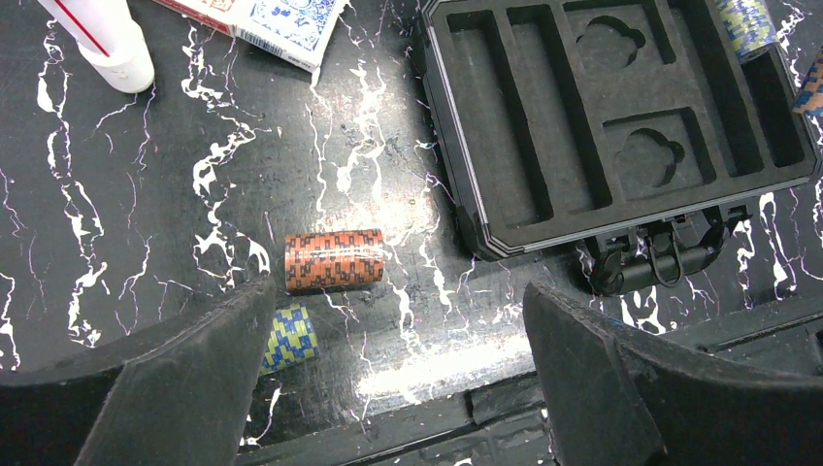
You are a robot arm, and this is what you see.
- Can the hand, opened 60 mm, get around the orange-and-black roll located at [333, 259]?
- yep
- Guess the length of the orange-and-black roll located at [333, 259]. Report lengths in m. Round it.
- 0.07 m, roughly.
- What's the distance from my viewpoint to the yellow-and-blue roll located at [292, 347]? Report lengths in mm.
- Its depth is about 274 mm.
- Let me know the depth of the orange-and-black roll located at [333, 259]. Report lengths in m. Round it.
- It's 0.29 m away.
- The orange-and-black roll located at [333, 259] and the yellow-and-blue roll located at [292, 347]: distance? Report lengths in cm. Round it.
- roughly 6 cm
